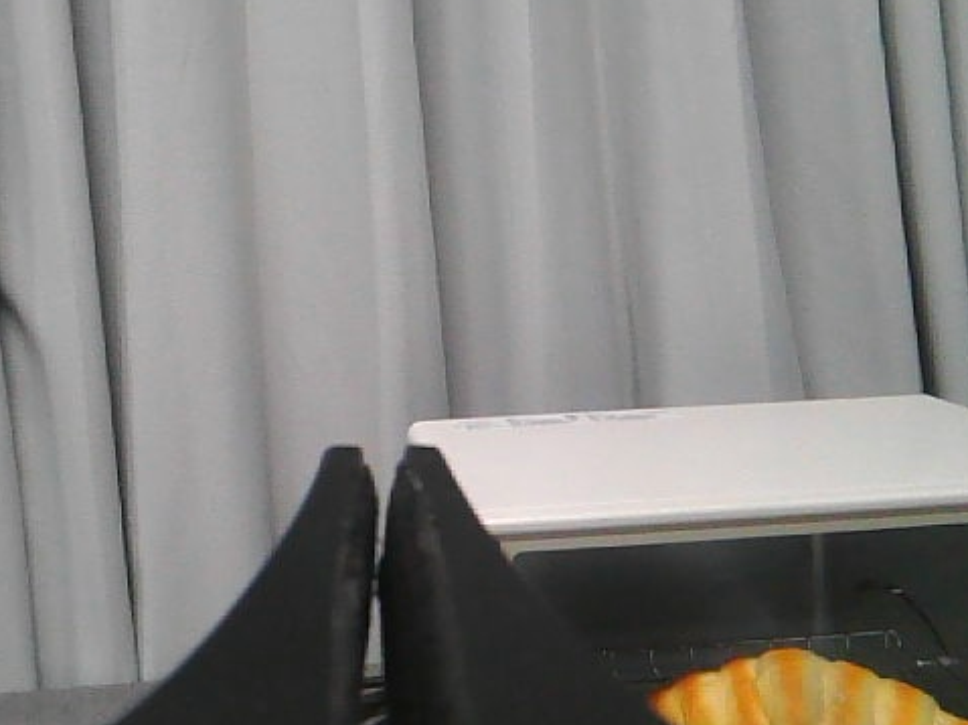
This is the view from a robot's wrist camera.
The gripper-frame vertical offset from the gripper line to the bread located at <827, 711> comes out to 28.6 centimetres down.
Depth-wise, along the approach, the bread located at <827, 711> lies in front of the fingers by 24.8 centimetres.
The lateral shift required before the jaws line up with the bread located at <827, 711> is 20.3 centimetres right.
